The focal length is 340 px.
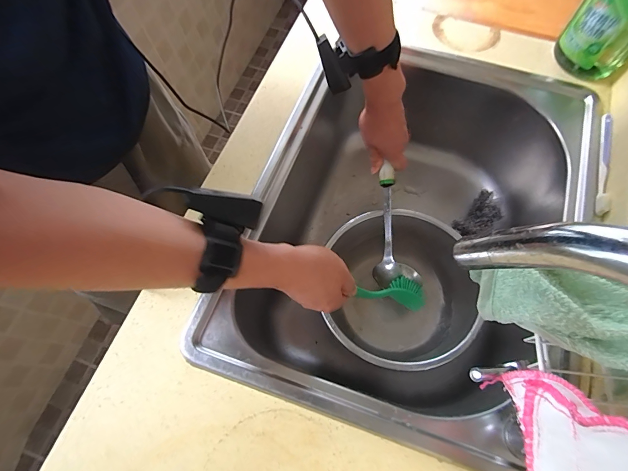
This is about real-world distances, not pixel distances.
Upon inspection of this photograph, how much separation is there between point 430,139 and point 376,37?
0.372m

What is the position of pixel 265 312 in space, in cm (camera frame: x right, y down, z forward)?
(-8.1, 13.4, 57.7)

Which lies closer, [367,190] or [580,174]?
[580,174]

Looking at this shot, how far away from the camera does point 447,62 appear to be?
1.970 ft

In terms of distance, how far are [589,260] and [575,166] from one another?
0.457 meters

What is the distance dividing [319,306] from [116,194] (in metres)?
0.239

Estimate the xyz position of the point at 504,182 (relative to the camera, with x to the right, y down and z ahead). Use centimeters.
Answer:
(38.8, -10.6, 66.4)

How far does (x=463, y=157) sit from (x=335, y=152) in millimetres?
274

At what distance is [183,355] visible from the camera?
407 mm

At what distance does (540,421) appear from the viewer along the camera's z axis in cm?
21.8

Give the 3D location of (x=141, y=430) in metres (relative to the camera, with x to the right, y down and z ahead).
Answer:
(-0.192, 0.220, 0.376)

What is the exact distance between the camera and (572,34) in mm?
536

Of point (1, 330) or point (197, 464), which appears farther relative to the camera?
point (1, 330)

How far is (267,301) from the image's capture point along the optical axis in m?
0.588

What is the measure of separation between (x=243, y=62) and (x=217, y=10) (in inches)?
12.78

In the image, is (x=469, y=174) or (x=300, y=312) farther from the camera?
(x=469, y=174)

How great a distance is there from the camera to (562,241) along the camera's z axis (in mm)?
147

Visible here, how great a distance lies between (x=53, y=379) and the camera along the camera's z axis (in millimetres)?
1179

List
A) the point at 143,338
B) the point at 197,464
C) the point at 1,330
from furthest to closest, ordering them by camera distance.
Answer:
the point at 1,330, the point at 143,338, the point at 197,464

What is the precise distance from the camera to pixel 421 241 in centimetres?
62.0

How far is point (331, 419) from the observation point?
367mm

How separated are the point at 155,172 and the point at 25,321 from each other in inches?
31.20

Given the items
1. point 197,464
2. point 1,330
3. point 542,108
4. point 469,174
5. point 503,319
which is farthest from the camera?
point 1,330
